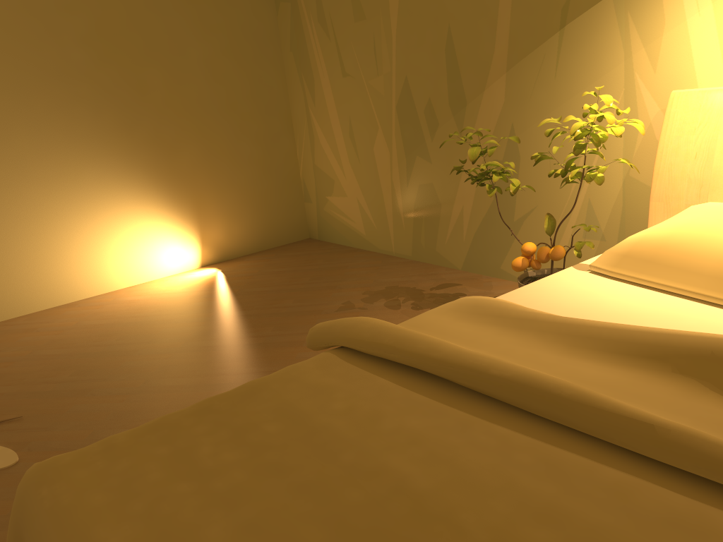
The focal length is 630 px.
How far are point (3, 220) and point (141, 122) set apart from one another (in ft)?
3.24

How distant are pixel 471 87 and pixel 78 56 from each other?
2.29 meters

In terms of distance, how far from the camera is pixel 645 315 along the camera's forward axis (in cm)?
162

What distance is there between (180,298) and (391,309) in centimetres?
134

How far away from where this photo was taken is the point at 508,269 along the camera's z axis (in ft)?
10.5

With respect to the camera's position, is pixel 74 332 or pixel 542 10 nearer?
pixel 542 10

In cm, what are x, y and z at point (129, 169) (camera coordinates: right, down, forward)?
(-145, -63, 392)

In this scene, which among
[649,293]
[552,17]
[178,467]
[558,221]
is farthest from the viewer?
[558,221]

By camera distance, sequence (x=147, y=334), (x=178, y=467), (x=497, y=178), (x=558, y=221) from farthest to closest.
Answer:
(x=147, y=334) > (x=558, y=221) > (x=497, y=178) > (x=178, y=467)

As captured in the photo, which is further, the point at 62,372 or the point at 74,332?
the point at 74,332

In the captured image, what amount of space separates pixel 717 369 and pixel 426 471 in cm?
58

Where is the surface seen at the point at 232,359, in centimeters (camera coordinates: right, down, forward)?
(-55, 38, 267)

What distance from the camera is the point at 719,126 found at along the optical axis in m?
2.11

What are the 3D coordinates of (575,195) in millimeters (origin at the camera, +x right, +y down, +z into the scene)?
(948, -337, 2780)

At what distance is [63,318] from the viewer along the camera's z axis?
3.53 m

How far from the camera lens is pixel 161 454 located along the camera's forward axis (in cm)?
117

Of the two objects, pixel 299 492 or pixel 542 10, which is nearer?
pixel 299 492

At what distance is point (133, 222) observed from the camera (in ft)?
13.1

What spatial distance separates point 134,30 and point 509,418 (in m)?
3.58

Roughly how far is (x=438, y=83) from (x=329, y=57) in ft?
3.31

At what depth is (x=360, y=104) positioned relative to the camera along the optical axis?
12.6 ft

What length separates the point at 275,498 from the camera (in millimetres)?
996

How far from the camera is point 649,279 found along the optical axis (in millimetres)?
1796
